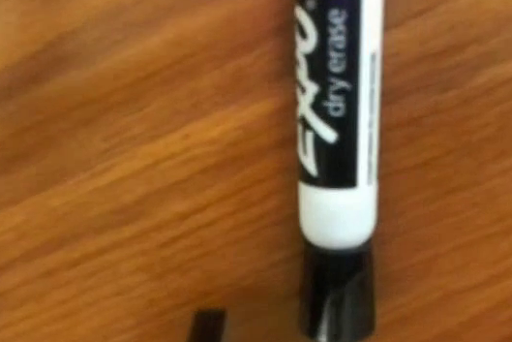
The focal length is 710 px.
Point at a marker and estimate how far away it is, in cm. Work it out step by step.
Location: (331, 58)
Endpoints: (297, 125), (378, 127)
Apparent span = √((378 - 297)² + (127 - 125)²) = 81 px
True span ≈ 1.6 cm
Depth = focal length × true span / apparent span = 710 × 1.6 / 81 = 14.0 cm
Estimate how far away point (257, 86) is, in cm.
15.0
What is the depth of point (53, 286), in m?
0.16
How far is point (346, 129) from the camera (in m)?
0.14
